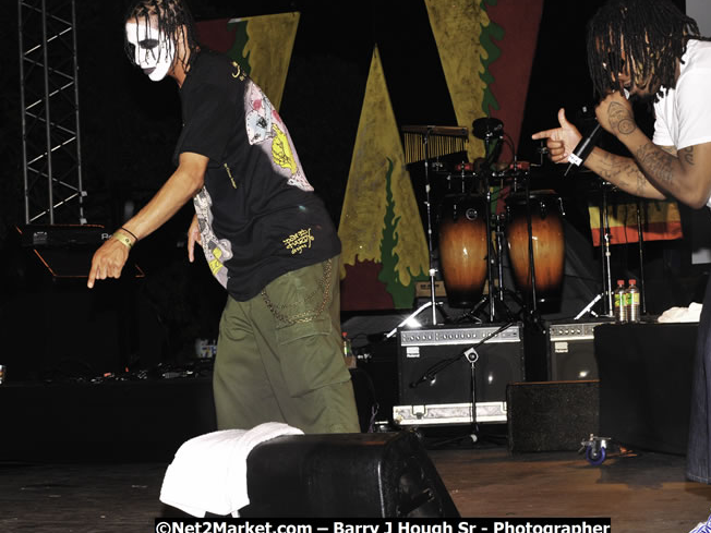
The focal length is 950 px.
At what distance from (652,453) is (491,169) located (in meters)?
2.94

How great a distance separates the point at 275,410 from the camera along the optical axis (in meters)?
3.05

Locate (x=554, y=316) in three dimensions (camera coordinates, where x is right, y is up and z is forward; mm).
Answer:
(1946, -491, 9267)

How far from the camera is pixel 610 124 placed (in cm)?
277

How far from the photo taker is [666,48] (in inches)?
103

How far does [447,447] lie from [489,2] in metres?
4.04

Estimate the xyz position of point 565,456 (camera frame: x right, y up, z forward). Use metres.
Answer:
(1.28, -1.16, 5.78)

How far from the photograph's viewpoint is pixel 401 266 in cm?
903

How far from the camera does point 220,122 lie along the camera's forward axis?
2918mm

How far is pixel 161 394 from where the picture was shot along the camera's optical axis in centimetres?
662

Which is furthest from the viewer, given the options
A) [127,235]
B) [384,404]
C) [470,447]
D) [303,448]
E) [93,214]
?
[93,214]

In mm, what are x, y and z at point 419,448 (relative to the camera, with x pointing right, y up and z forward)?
(158, -451, 2349)

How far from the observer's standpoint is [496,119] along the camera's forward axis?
307 inches

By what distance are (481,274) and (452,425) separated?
179 cm

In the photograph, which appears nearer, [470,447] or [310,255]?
[310,255]

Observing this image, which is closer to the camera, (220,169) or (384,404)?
(220,169)

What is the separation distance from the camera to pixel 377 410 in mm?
7341

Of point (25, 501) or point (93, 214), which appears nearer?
point (25, 501)

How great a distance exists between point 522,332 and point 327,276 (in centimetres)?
399

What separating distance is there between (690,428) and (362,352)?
522 centimetres

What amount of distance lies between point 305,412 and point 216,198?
0.74m

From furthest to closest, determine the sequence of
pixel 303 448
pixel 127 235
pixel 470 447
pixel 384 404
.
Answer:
pixel 384 404 → pixel 470 447 → pixel 127 235 → pixel 303 448

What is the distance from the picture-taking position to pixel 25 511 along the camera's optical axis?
4.62 meters
